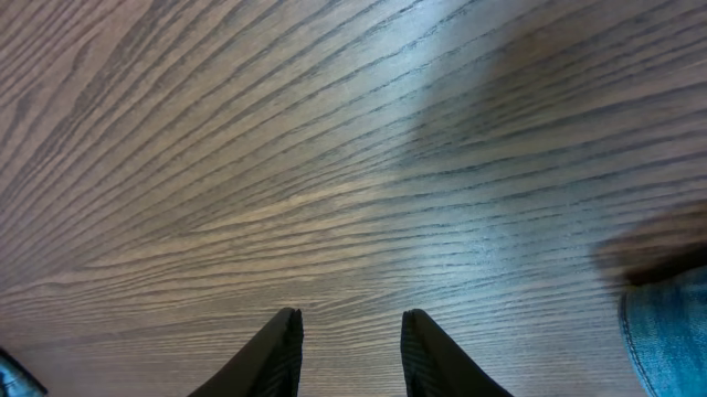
1. In the left-right direction, how far is the denim at (664, 307) from the fingers? [inches] Roughly is fine.
5 right
